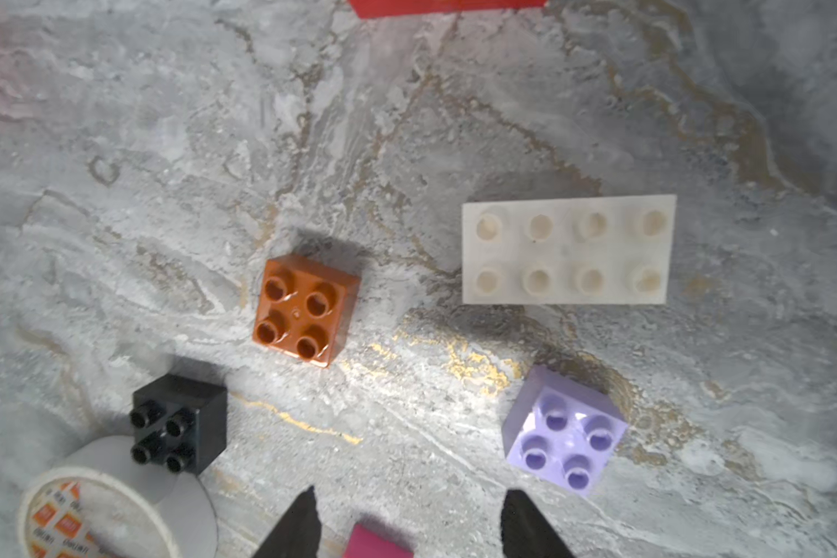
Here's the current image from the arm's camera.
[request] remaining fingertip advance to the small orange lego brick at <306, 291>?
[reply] ~2.4 in
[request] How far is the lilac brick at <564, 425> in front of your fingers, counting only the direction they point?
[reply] ~1.4 in
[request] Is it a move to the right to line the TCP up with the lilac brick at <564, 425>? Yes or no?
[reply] yes
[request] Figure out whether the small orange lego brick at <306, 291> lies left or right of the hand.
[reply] left
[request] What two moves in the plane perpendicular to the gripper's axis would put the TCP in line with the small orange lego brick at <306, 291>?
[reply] left: 1.6 in / up: 1.2 in
